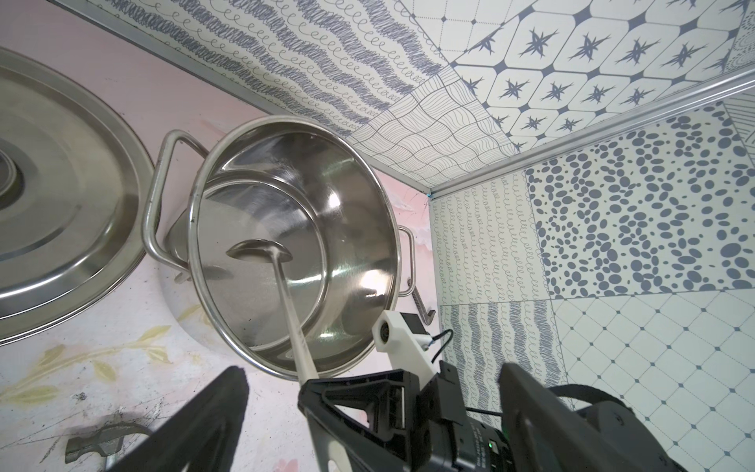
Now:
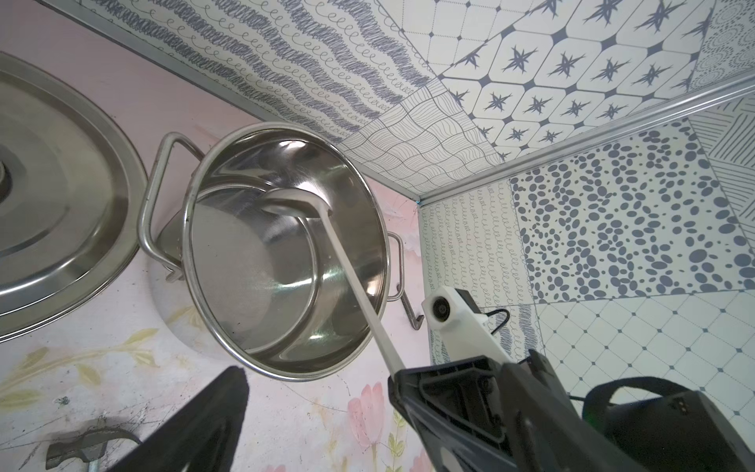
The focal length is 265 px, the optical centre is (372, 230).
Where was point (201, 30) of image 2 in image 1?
[207, 22]
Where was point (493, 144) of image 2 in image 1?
[508, 134]
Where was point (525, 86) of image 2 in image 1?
[543, 72]
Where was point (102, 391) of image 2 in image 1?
[117, 387]
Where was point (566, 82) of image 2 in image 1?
[588, 66]
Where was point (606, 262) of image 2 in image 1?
[629, 256]
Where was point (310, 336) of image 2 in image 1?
[320, 334]
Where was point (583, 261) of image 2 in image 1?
[603, 255]
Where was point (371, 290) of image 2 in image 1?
[381, 287]
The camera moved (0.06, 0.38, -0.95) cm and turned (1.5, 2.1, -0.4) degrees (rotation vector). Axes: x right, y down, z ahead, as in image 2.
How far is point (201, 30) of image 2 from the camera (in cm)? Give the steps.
Match in image 1: (207, 22)
Lens distortion: small, but non-square pixels can throw off triangulation
Estimated depth: about 36.8 cm
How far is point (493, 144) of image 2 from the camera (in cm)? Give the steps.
Match in image 1: (508, 134)
Lens distortion: small
With the camera's turn undone = (508, 134) rotated by (-1.5, -2.1, 0.4) degrees = (495, 144)
Disparity in x = 495 - 493 = 2 px, too small to triangulate
Estimated depth: about 64.6 cm
